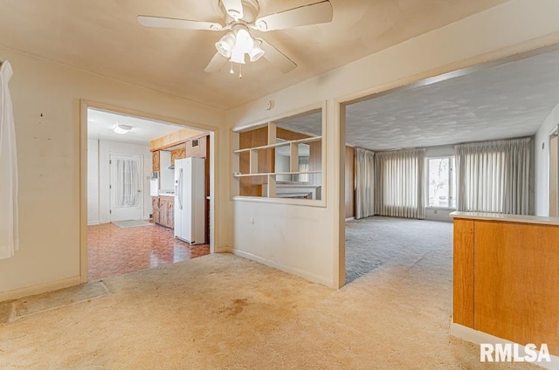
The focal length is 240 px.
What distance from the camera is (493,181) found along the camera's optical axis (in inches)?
269

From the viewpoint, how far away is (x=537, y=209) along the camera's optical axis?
562cm

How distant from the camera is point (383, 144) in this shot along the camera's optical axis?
25.1 feet

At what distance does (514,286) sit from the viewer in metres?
1.64

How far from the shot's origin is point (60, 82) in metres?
2.62

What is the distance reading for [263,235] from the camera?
3.55 m

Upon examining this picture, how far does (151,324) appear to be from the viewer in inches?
77.0

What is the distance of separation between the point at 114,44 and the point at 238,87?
4.54 feet

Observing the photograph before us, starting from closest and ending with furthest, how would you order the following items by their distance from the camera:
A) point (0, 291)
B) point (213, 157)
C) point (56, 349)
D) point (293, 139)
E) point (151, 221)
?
point (56, 349) → point (0, 291) → point (213, 157) → point (293, 139) → point (151, 221)

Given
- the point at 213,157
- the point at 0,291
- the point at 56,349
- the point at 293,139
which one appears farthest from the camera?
the point at 293,139

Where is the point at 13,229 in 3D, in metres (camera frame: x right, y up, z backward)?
(-2.38, -0.39, -2.17)

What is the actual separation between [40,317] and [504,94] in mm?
5935

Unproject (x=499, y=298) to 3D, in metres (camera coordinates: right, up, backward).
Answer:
(1.52, -0.78, -1.69)

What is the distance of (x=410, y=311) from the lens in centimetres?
218

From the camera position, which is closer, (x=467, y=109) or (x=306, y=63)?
(x=306, y=63)

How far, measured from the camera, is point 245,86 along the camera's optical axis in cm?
320

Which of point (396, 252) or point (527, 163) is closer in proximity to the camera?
point (396, 252)

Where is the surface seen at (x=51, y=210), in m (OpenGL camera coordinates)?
(-2.41, -0.27, -2.58)

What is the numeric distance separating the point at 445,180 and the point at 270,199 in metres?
7.12

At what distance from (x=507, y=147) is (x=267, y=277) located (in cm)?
761

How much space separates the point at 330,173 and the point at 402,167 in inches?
269

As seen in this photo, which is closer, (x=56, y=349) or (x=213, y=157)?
(x=56, y=349)

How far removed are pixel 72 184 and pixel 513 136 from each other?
9280 millimetres
